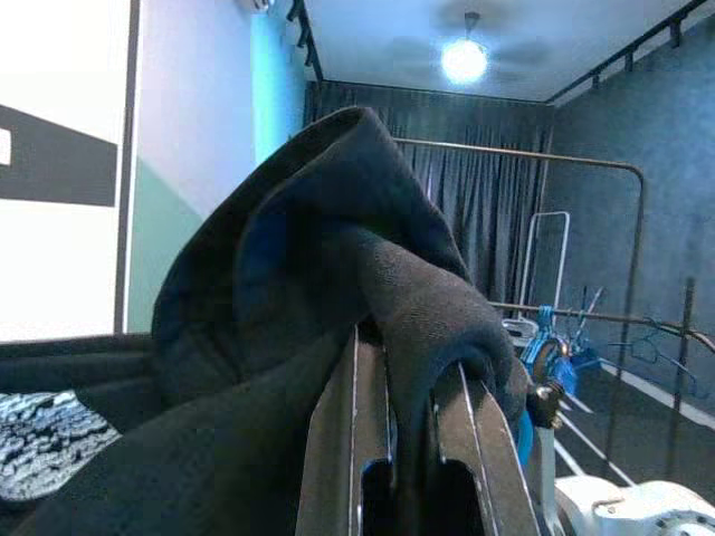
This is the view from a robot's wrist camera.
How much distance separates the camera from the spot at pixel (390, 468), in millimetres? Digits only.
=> 63
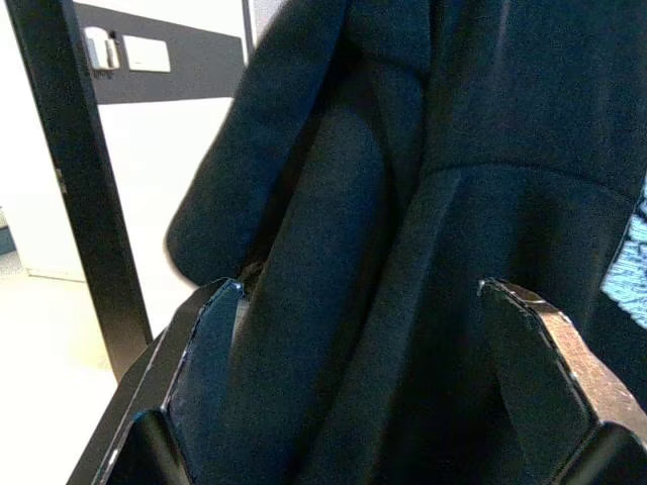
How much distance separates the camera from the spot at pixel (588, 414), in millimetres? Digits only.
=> 66
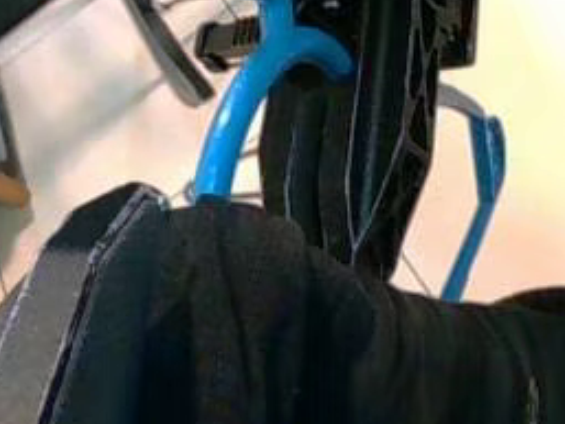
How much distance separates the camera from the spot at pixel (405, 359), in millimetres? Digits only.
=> 145
